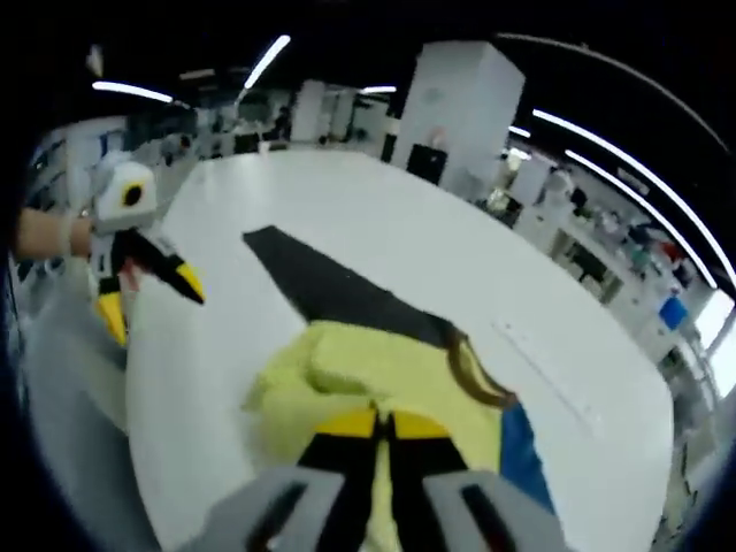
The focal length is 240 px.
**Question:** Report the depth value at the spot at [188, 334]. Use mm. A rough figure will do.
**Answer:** 255

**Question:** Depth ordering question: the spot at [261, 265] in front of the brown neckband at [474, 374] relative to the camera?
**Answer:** no

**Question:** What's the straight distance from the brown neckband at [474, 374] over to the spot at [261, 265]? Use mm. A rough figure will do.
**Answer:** 389

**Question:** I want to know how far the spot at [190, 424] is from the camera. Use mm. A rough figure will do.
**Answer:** 175

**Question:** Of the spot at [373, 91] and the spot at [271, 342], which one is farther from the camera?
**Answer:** spot at [373, 91]

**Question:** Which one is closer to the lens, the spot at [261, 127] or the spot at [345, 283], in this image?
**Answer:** spot at [345, 283]

